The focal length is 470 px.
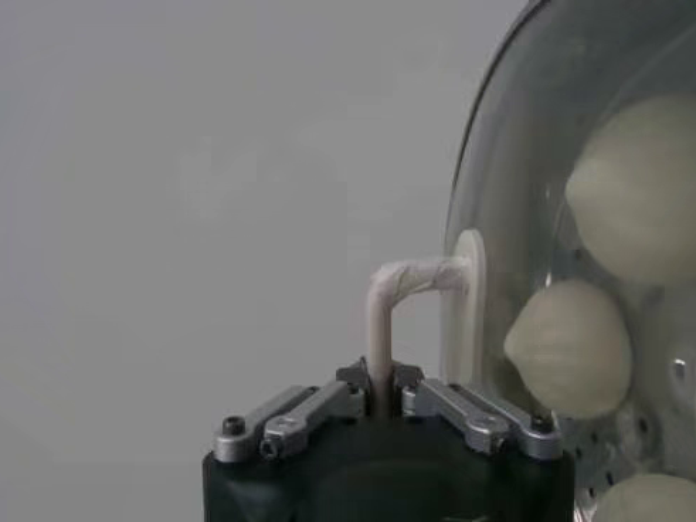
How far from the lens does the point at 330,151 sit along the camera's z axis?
0.484 m

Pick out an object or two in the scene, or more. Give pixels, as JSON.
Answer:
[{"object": "cover", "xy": [516, 156]}]

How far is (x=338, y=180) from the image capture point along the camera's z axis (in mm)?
486

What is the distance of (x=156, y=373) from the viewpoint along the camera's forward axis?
0.478m

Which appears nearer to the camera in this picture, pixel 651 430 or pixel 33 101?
pixel 651 430

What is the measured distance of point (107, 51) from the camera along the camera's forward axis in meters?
0.465

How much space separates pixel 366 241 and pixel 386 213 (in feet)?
0.119

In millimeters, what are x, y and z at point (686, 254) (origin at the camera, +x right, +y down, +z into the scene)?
(131, -2, 178)

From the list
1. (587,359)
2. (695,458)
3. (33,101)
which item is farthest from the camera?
(33,101)

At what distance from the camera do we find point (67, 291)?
1.529 ft

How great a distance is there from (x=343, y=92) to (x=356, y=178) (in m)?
0.089

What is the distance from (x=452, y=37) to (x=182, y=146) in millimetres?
303

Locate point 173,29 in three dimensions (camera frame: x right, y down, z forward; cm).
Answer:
(-17.7, -23.4, 47.0)

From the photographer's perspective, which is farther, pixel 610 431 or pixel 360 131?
pixel 360 131

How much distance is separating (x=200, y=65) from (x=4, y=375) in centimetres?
36.7

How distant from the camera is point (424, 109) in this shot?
48.9cm

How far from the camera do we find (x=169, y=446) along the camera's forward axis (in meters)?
0.481

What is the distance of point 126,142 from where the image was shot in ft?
1.539
